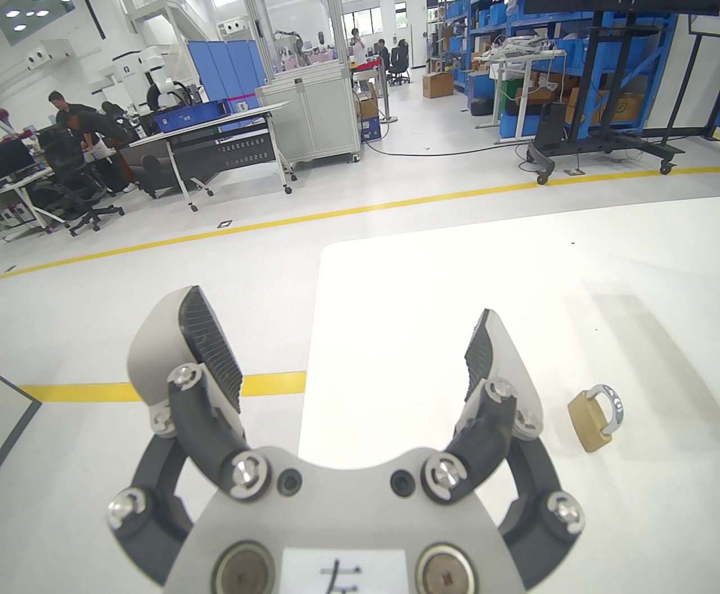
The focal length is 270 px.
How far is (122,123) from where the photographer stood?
3.076 m

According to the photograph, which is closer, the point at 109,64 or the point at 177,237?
the point at 177,237

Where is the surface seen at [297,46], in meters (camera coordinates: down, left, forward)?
(-2.452, 0.520, 2.492)

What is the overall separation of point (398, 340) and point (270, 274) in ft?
5.026

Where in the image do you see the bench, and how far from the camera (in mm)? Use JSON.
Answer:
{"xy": [450, 281], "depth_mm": 401}

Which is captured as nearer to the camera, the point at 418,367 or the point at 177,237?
the point at 418,367

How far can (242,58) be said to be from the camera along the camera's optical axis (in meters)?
5.948

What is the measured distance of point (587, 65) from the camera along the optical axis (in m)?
1.662

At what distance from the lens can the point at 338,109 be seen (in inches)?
108.19

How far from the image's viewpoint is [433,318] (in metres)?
0.359

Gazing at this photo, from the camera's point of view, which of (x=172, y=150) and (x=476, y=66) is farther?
(x=476, y=66)

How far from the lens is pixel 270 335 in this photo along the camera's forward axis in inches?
54.17

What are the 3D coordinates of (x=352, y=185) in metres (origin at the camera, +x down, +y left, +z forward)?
(-1.070, -0.020, 2.538)

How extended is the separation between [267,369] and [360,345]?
3.299 ft

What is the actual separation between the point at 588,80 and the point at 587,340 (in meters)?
2.599

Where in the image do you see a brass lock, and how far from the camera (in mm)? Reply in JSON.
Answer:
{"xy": [590, 423], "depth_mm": 220}

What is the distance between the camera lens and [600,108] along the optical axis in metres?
2.125

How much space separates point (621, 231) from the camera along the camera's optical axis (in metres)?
0.415

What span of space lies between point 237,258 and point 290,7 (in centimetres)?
258.0
